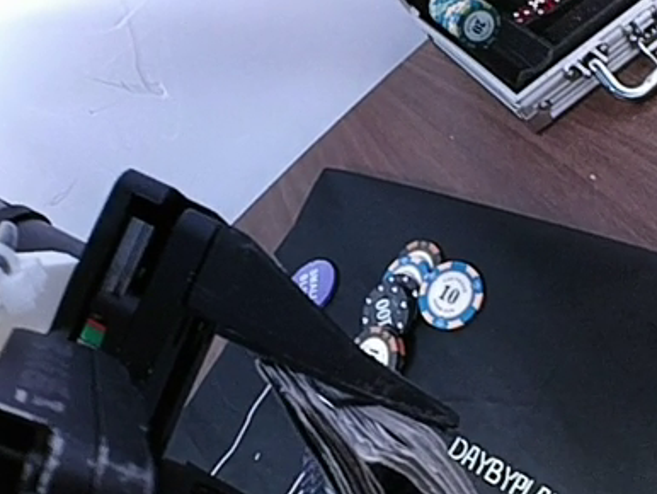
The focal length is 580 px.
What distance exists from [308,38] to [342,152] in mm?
141

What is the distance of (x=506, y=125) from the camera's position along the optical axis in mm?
386

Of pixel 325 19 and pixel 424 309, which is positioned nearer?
pixel 424 309

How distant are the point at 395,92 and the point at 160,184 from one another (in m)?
0.410

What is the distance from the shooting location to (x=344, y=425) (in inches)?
4.89

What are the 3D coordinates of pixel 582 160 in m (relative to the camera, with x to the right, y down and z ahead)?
(0.152, -0.054, 0.322)

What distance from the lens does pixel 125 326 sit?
4.83 inches

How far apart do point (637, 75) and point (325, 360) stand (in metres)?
0.309

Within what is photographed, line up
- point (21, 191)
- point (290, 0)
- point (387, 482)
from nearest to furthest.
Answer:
point (387, 482) → point (290, 0) → point (21, 191)

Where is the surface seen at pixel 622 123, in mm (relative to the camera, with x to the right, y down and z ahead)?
(178, -78, 316)

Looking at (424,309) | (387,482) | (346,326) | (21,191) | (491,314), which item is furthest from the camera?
(21,191)

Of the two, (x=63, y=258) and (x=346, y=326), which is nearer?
(x=63, y=258)

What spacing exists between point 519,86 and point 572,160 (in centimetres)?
5.9

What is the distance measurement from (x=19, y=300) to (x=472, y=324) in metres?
0.261

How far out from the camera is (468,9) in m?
0.424

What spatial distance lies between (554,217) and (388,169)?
16.4 cm

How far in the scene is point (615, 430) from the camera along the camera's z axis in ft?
0.724

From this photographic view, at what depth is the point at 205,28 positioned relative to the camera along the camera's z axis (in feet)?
1.750

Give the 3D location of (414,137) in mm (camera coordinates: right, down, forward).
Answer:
(68, -88, 451)

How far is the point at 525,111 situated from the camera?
13.64 inches

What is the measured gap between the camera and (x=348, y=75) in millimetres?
589

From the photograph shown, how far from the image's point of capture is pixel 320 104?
60.1 cm

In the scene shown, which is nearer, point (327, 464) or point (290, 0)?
point (327, 464)
